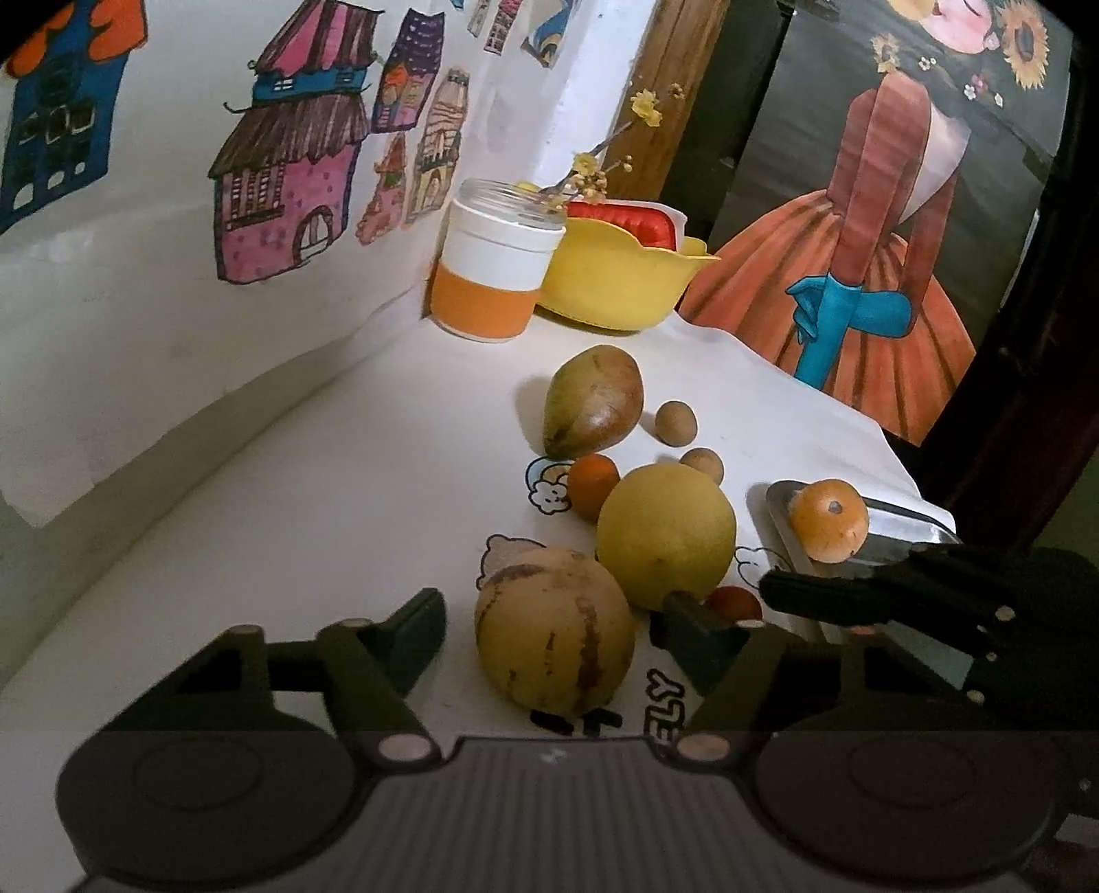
the tan round fruit seen at x=551, y=618 aperture needed - 45mm.
the orange fruit seen at x=593, y=475 z-depth - 223mm.
farthest of the yellow fruit seen at x=665, y=532 and the yellow bowl - The yellow bowl.
the tan round fruit seen at x=551, y=618 camera depth - 130mm.
